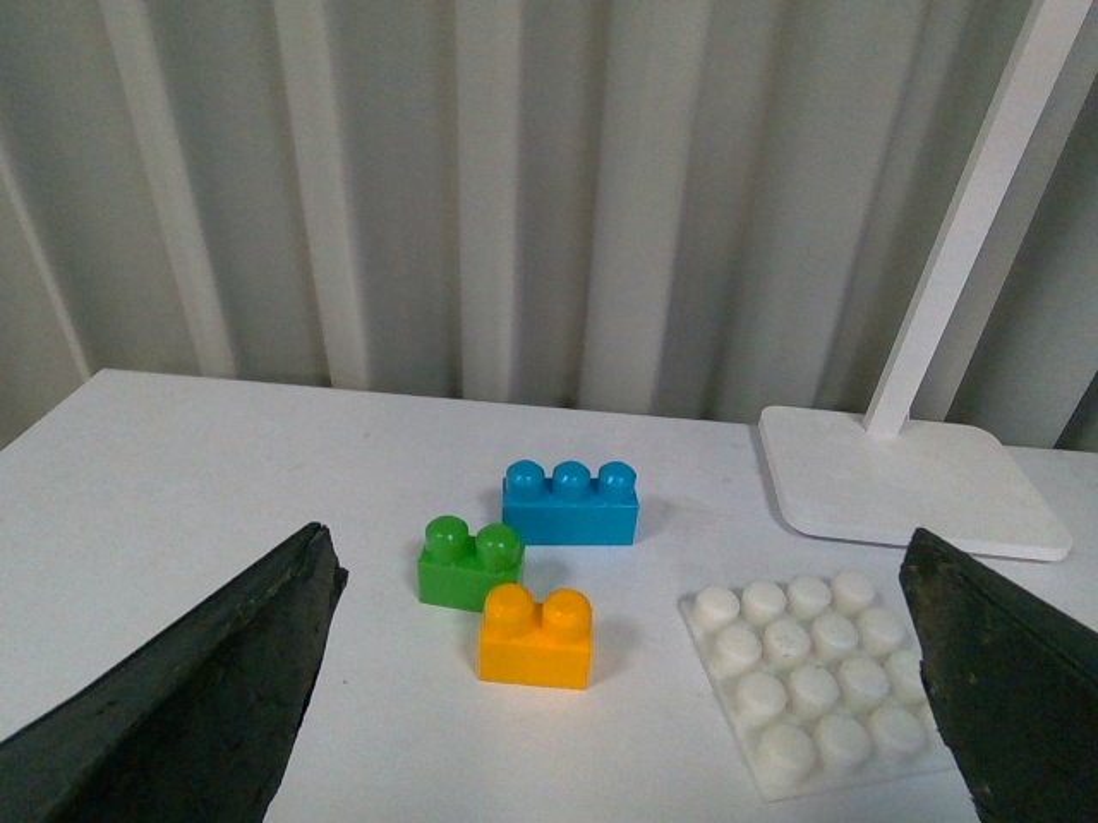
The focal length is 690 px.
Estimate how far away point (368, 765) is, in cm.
35.9
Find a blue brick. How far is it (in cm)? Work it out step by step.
Pixel: (570, 506)
Endpoints: (503, 502), (637, 502)
Apparent span = 637 - 503 = 134 px
Physical span: about 9.6 cm
Distance from the camera = focal length * physical span / apparent span = 690 * 9.6 / 134 = 49.4 cm
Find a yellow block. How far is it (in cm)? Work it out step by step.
Pixel: (536, 643)
Endpoints: (480, 630), (593, 642)
Apparent span = sqrt((593 - 480)^2 + (642 - 630)^2) = 114 px
Physical span: about 6.4 cm
Distance from the camera = focal length * physical span / apparent span = 690 * 6.4 / 114 = 38.7 cm
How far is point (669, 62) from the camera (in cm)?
52.8
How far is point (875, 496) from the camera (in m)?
0.55
